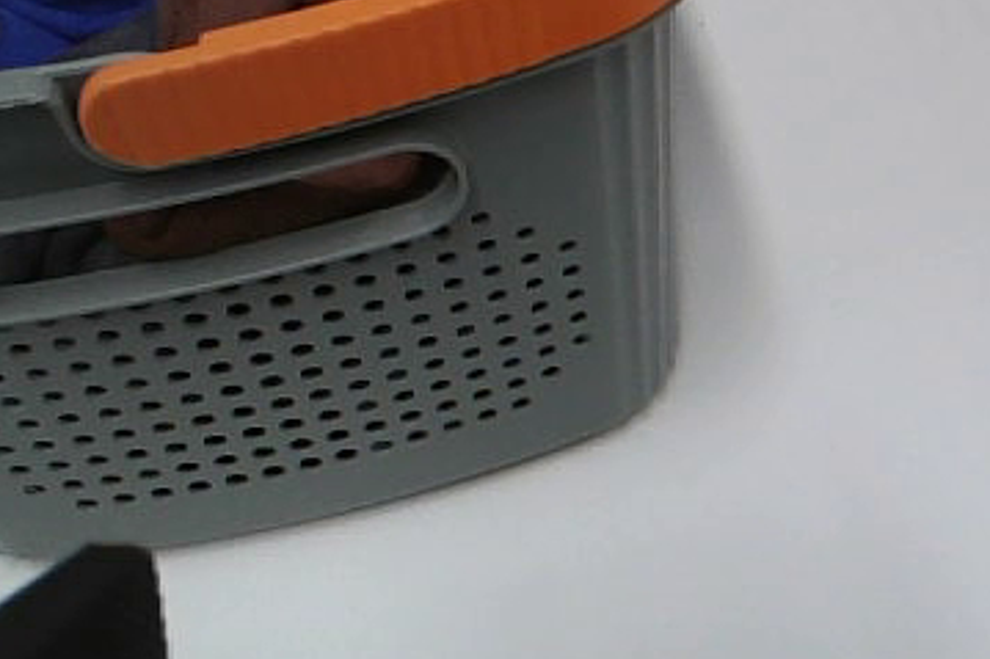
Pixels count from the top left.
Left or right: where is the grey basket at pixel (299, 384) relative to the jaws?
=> left
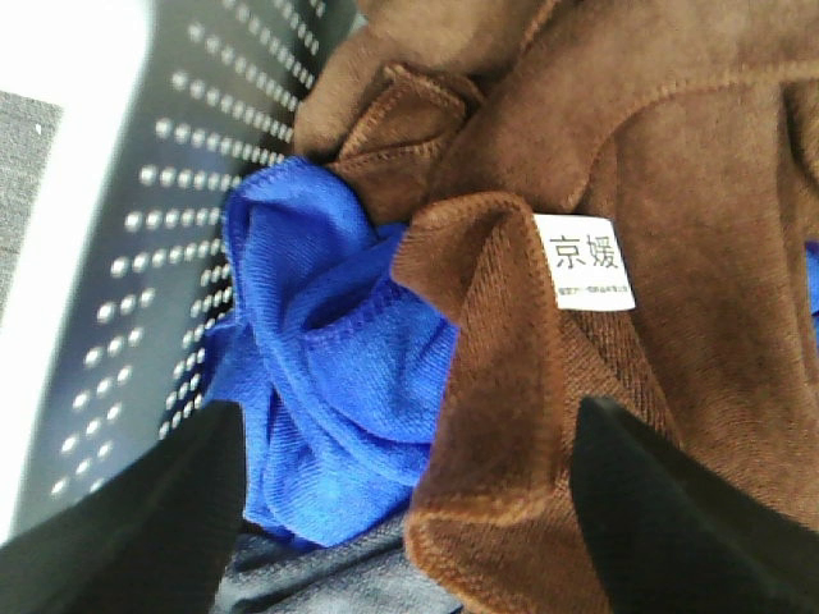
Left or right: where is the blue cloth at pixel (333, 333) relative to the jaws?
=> left
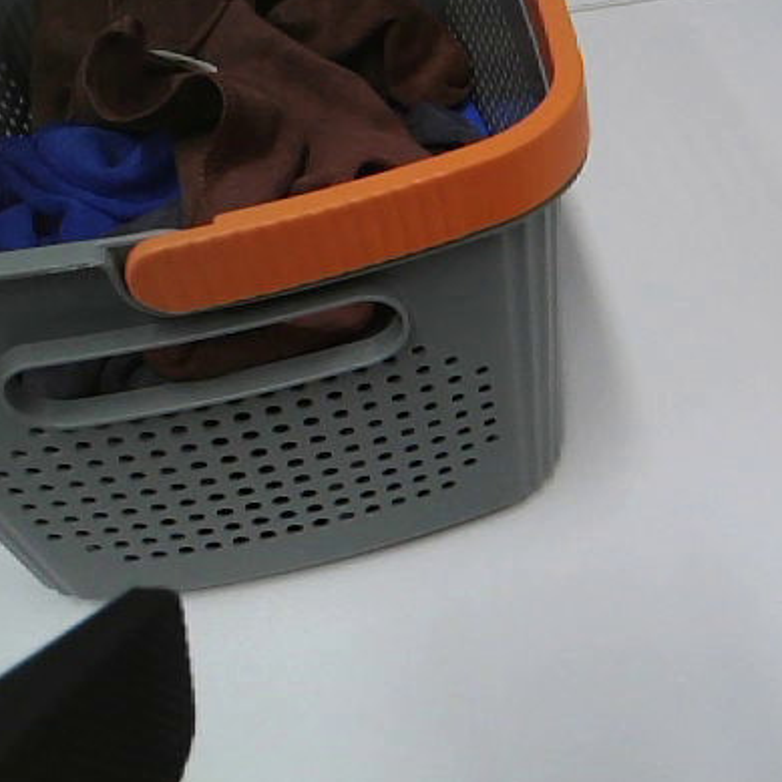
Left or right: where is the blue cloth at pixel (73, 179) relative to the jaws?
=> left
